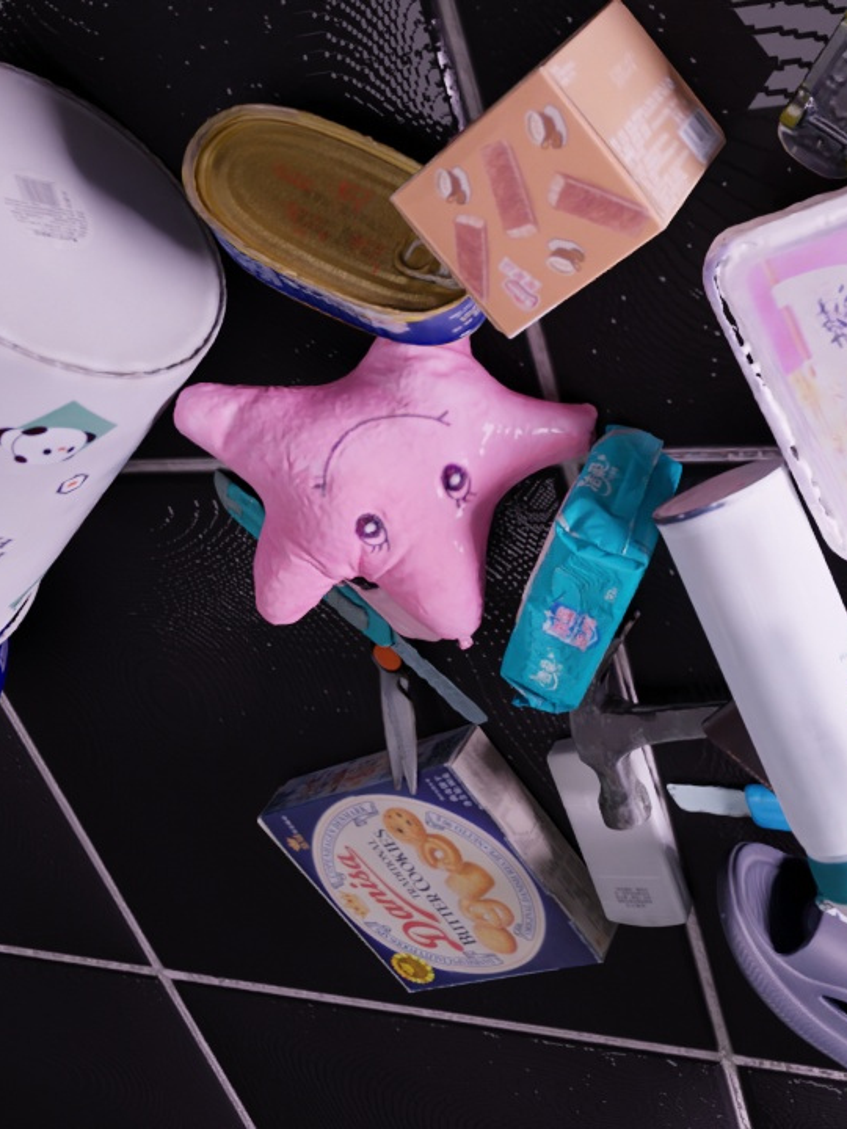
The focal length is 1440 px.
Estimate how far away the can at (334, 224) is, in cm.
65.9
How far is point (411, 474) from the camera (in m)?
0.674
